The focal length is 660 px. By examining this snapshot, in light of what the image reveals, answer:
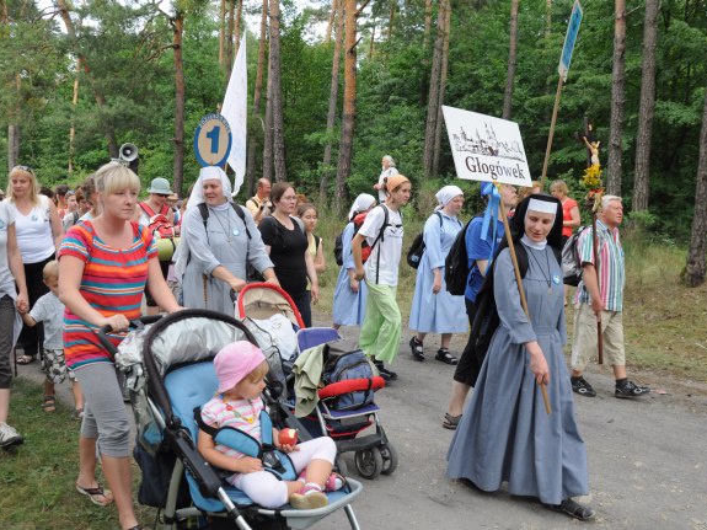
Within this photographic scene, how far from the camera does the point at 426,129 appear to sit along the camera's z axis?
27992 mm

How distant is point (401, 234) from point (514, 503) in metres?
3.48

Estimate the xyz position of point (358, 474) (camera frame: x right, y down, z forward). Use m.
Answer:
(0.04, 1.54, 4.88)

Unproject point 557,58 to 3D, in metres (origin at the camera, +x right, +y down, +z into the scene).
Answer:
(7.31, -7.40, 23.91)

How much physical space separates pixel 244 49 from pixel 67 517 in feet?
20.5

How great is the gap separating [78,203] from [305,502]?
781 cm

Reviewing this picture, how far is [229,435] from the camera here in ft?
10.4

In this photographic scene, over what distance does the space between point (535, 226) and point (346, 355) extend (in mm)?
1571

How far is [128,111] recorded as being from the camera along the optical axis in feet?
82.0

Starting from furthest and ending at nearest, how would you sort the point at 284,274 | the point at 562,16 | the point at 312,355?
the point at 562,16 → the point at 284,274 → the point at 312,355

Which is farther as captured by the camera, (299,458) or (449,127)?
(449,127)

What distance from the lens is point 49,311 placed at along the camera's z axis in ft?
19.4

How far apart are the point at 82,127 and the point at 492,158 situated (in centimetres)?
2431

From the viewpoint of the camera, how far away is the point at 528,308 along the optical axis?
4.43 meters

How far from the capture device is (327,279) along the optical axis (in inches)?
563

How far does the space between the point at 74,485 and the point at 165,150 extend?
31989 millimetres

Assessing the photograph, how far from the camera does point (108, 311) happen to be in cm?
366

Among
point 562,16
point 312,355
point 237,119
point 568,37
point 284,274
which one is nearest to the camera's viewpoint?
point 312,355

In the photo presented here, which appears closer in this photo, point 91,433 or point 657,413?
point 91,433

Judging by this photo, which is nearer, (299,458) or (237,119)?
(299,458)

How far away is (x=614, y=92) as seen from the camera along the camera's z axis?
15.6 m

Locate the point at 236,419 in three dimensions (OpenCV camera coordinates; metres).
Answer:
(-0.58, 0.77, 3.27)

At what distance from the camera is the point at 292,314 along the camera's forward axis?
16.4 feet
